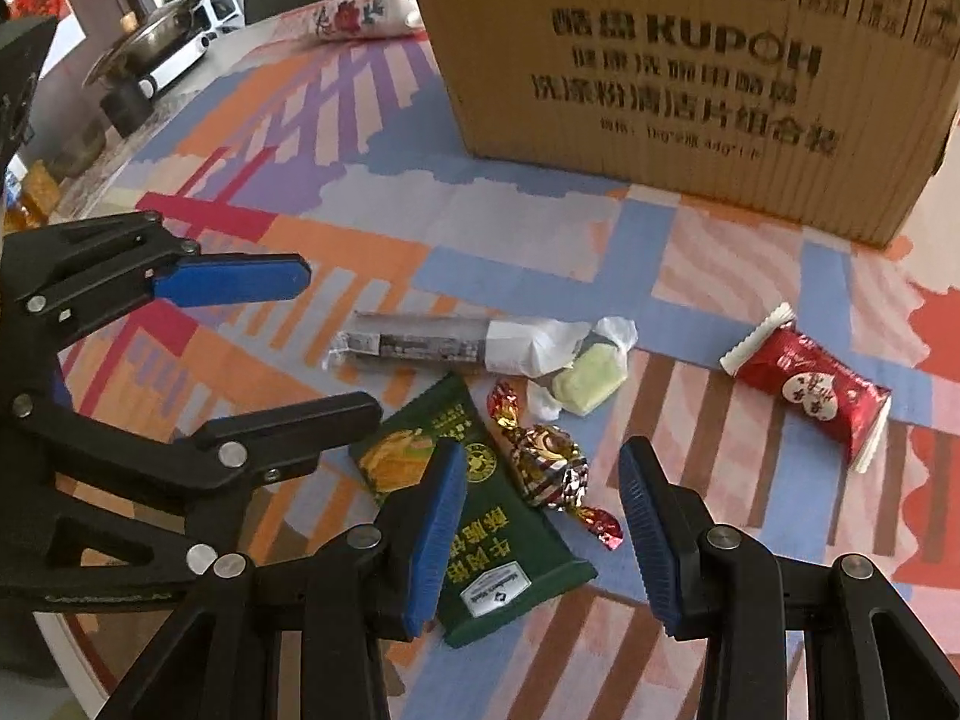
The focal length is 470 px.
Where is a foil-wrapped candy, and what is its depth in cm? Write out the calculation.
Position in the image: (550, 465)
Edge pixels: (518, 485), (582, 452)
Apparent size = √((582 - 518)² + (485 - 452)²) = 72 px
Actual size ≈ 2.2 cm
Depth = focal length × actual size / apparent size = 470 × 2.2 / 72 = 14.4 cm
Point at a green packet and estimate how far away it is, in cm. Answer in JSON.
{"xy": [507, 562], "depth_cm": 12.7}
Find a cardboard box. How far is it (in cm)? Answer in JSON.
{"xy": [764, 42], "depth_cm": 12.9}
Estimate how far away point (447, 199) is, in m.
0.24
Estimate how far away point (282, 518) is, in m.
0.15
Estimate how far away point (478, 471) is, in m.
0.15
